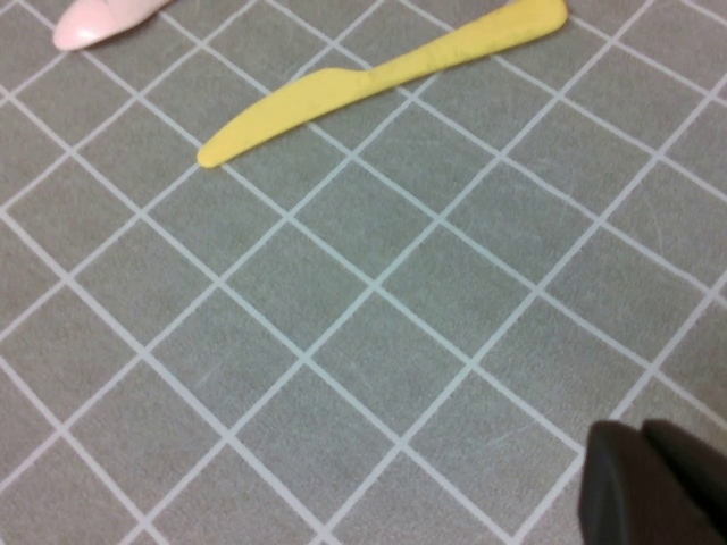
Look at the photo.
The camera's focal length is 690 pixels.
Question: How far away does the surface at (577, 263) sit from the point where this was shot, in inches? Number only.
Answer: 10.6

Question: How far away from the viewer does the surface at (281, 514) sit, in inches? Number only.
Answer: 9.4

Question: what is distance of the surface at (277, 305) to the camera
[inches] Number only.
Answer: 10.7

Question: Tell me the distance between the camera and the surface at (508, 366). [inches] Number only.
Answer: 10.0

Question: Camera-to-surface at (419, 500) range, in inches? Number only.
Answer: 9.3

